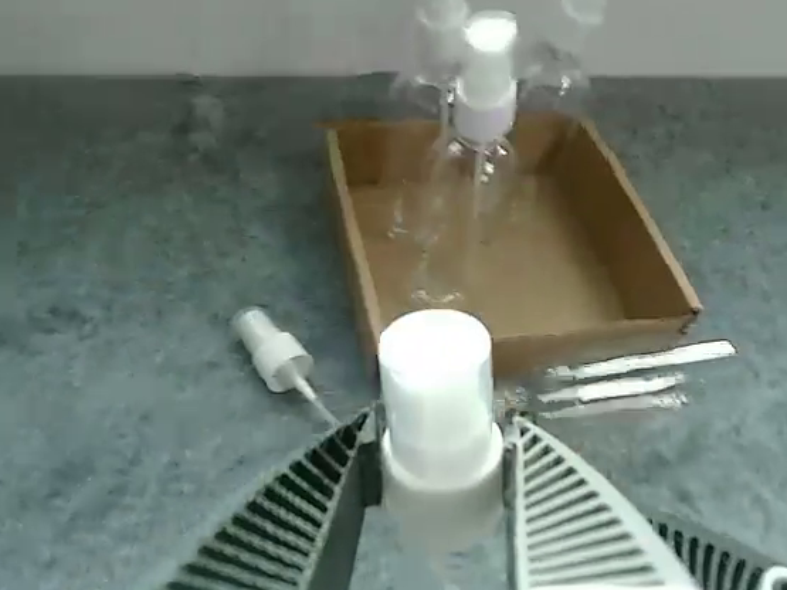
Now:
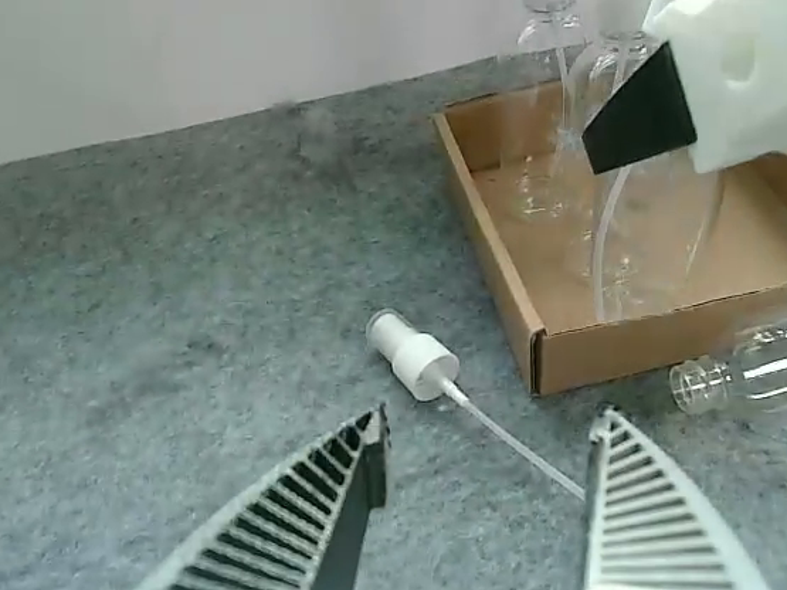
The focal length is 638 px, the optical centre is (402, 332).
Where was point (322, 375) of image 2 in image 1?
[184, 358]
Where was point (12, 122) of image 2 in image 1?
out of view
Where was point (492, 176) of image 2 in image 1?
[369, 194]
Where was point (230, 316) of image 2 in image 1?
[96, 289]
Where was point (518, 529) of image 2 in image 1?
hidden
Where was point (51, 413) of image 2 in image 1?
out of view
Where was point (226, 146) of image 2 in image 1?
[111, 110]
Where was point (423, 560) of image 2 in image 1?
hidden
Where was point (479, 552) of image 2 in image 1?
hidden
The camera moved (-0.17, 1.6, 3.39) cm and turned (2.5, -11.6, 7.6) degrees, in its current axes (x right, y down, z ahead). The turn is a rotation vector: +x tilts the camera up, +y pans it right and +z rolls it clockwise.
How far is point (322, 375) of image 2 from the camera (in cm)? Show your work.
Match in image 1: (184, 358)
Lens distortion: small
Corrected for the turn = (184, 358) rotated by (-2.5, 11.6, -7.6) degrees = (327, 403)
Disparity in y = 403 - 375 = 28 px
Pixels from centre = 403 - 332 = 71 px
Depth = (focal length × move down - pixels from centre × move ahead) / disparity = (638 × 1.6 - 71 × 3.39) / 28 = (1020.8 - 240.69) / 28 = 780.11 / 28 = 27.9 cm
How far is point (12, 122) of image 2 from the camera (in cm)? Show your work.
Match in image 1: out of view, so can't triangulate
Estimated depth ≈ 41.4 cm
